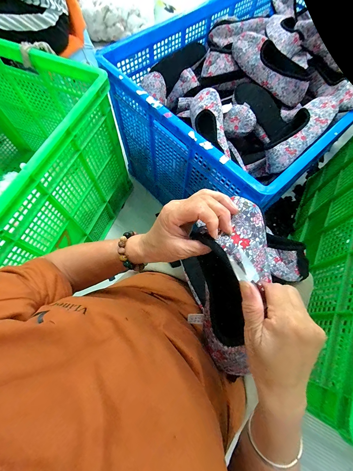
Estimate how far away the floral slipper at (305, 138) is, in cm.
61.2
